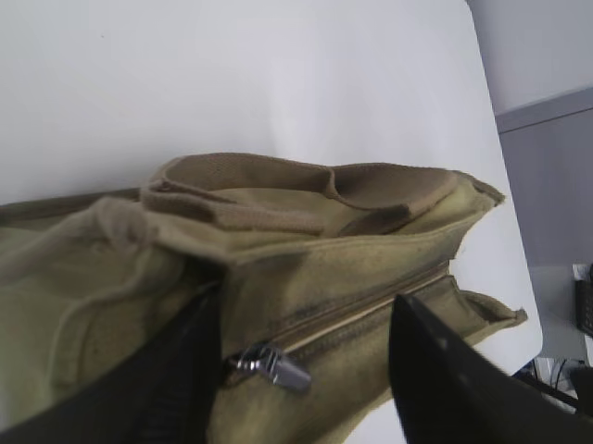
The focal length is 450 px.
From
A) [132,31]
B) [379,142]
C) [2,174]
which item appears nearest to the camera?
[2,174]

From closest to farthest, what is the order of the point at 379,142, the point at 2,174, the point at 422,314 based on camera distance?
the point at 422,314 → the point at 2,174 → the point at 379,142

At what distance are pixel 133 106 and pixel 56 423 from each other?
29.7 centimetres

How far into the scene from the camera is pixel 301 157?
17.08 inches

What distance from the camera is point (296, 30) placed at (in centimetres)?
45.5

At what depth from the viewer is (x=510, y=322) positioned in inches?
9.65

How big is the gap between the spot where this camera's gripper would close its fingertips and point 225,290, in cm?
2.6

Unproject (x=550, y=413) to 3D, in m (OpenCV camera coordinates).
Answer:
(0.038, 0.031, 0.069)

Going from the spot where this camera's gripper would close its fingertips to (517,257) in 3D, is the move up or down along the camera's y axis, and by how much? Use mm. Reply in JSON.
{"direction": "down", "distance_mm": 42}

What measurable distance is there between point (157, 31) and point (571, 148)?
2.541ft

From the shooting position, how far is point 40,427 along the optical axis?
0.06 m

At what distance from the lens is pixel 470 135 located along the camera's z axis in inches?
26.29

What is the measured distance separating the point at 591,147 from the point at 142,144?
2.609ft

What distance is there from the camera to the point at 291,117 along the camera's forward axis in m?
0.43

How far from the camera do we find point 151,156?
0.33 m

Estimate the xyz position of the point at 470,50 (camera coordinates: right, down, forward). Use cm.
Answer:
(26.8, -24.2, 70.9)

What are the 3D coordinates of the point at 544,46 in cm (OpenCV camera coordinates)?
(37.7, -24.4, 70.0)

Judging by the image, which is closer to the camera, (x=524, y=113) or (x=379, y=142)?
(x=379, y=142)

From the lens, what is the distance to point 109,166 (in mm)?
312

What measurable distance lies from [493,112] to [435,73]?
0.17 metres

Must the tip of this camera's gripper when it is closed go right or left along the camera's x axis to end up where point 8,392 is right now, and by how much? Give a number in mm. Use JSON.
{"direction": "left", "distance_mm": 148}

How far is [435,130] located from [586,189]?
16.67 inches

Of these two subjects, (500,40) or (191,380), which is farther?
(500,40)

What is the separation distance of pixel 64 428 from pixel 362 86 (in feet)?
1.62

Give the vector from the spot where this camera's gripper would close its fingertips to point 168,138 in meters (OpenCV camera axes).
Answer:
(-0.099, -0.087, 0.224)

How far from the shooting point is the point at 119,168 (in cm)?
31.6

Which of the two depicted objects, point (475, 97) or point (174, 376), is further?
point (475, 97)
